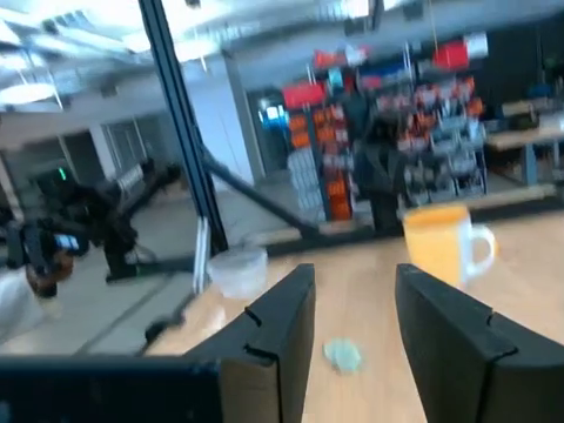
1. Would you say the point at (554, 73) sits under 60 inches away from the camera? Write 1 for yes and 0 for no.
0
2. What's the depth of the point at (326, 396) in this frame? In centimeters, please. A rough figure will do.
Roughly 36 centimeters from the viewpoint.
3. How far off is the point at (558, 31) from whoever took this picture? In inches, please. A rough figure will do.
Looks like 132 inches.
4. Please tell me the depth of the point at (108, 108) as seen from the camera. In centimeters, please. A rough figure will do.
514 centimeters or so.
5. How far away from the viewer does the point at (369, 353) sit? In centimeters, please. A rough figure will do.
That's 41 centimeters.
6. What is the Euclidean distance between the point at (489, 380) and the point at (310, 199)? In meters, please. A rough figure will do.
I'd say 2.96 meters.
